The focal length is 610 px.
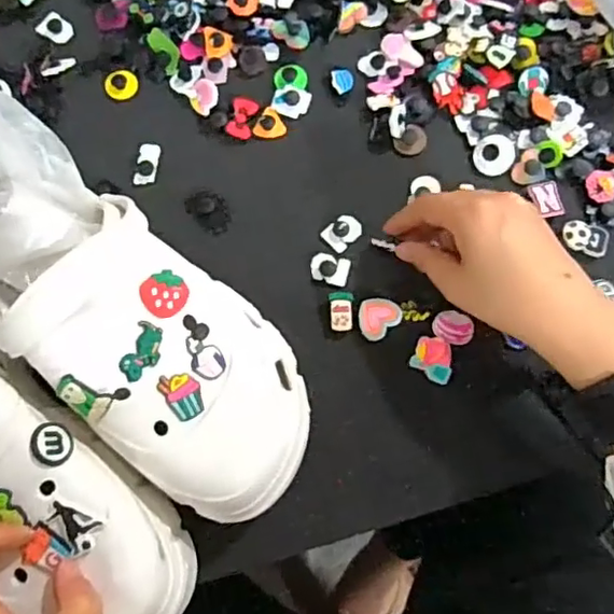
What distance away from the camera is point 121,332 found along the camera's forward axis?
0.324 meters

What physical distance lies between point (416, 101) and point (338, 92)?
0.188 feet

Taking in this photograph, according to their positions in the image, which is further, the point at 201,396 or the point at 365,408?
the point at 365,408

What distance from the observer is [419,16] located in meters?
0.469

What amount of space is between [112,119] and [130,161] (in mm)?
39

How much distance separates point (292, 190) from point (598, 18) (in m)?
0.262

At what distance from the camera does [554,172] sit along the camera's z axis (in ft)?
1.424

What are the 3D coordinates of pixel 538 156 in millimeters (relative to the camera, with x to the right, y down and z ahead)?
(164, -106, 434)

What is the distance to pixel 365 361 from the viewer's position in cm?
40.6

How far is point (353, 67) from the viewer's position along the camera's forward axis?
46.3 cm

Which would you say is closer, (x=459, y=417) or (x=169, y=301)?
(x=169, y=301)

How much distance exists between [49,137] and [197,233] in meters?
0.114

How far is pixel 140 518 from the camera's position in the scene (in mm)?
324

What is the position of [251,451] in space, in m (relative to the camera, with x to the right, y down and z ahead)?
(-0.030, 0.078, 0.329)

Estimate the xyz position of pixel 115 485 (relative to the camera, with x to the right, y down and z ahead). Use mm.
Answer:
(-101, 95, 325)

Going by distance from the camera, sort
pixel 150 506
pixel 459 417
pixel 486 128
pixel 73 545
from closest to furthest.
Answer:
1. pixel 73 545
2. pixel 150 506
3. pixel 459 417
4. pixel 486 128

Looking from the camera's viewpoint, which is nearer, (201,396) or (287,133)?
(201,396)

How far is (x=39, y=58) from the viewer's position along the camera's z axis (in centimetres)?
46.4

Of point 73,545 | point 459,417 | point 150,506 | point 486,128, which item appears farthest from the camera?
point 486,128

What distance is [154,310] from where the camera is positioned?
331 millimetres

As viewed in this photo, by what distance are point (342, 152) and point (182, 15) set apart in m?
0.161

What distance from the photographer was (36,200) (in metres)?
0.308

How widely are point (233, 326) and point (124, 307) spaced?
0.061 metres
